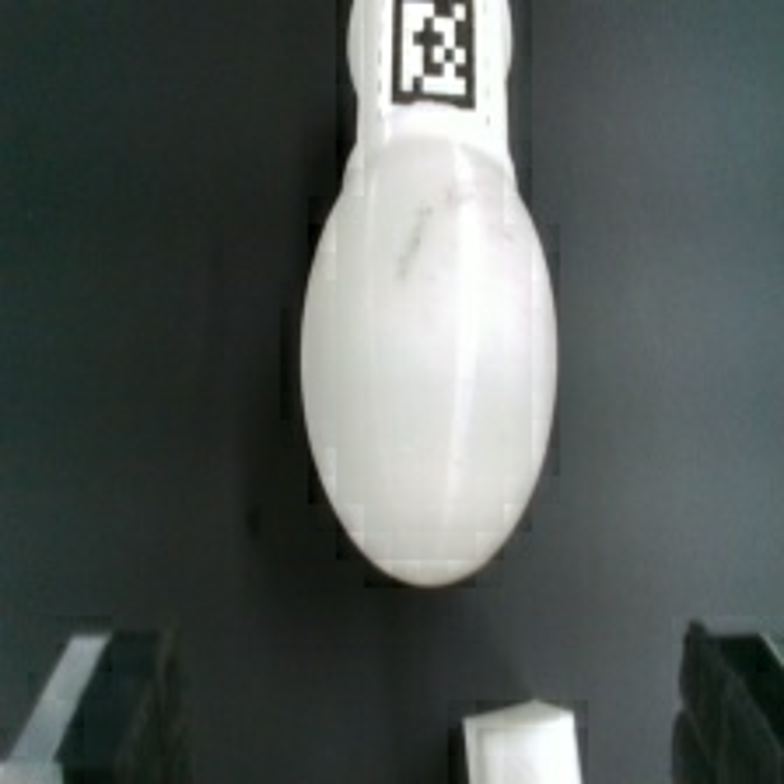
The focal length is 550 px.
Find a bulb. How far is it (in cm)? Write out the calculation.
Location: (428, 327)
Edges: (309, 292), (547, 292)
Size in pixels = 547 - 309 = 238 px
True size ≈ 5.1 cm
Depth = focal length * true size / size in pixels = 550 * 5.1 / 238 = 11.8 cm
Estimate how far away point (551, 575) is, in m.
0.153
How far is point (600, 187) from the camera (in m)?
0.171
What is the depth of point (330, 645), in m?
0.149
